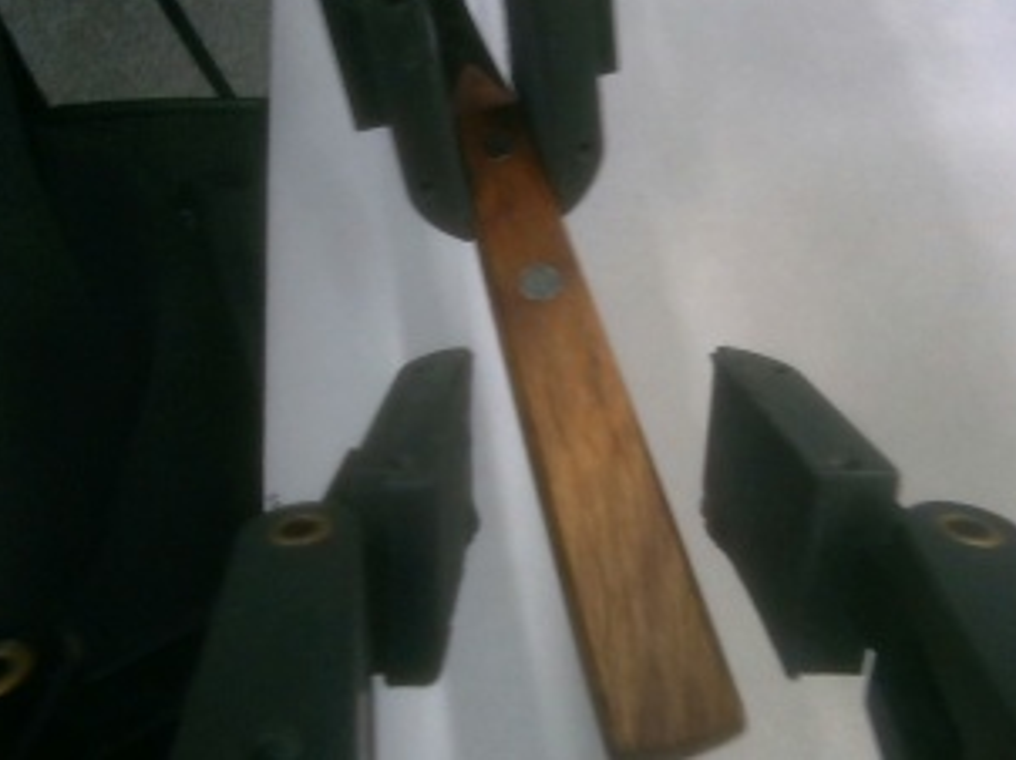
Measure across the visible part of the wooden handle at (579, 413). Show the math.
Real size ≈ 1.4 cm
Endpoints: (527, 433), (628, 396)
Apparent size = sqrt((628 - 527)^2 + (433 - 396)^2) = 108 px
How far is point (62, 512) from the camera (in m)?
0.153
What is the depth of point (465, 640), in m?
0.136
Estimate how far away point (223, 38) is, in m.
0.937
